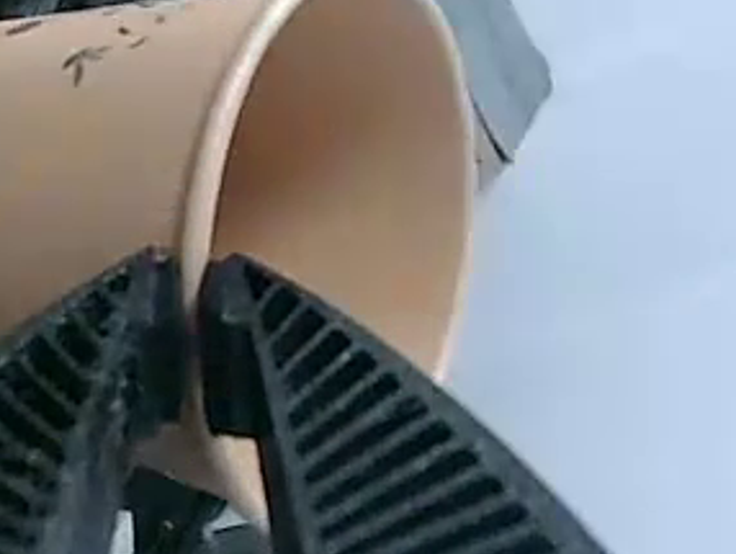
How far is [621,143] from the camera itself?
1522 millimetres

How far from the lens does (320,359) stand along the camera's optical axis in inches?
4.70

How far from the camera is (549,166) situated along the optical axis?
1557mm

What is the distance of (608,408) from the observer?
4.204 ft

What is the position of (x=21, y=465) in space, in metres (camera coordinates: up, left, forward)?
(-0.017, 0.031, 0.104)

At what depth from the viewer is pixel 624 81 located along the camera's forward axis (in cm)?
154.0

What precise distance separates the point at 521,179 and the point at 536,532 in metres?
1.491

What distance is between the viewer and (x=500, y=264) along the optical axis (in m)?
1.535

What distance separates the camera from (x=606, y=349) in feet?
4.458

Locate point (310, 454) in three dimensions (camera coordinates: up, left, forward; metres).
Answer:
(-0.015, 0.005, 0.105)

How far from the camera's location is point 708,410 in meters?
1.212

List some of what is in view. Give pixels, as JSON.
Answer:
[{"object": "paper cup", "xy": [9, 176]}]
